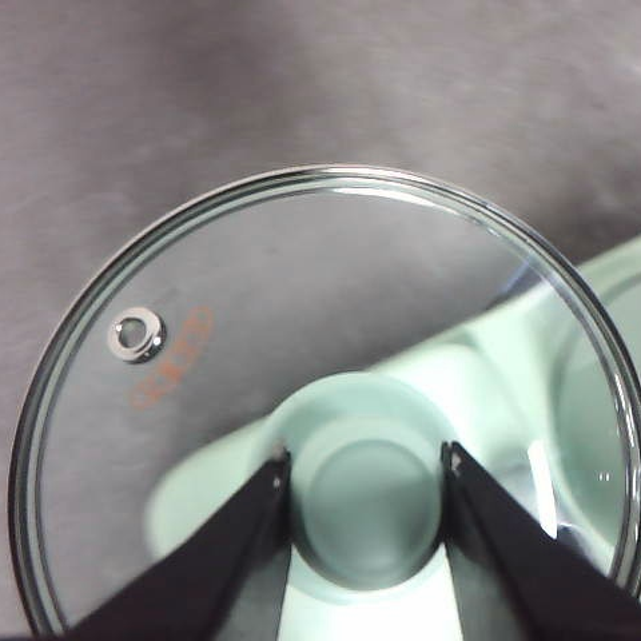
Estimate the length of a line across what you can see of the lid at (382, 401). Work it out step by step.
Actual size ≈ 14.9 cm
Edge pixels: (24, 405), (640, 399)
Size in the image = √((640 - 24)² + (405 - 399)²) = 616 px
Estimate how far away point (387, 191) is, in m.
0.158
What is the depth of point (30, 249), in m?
0.336
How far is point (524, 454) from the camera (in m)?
0.259
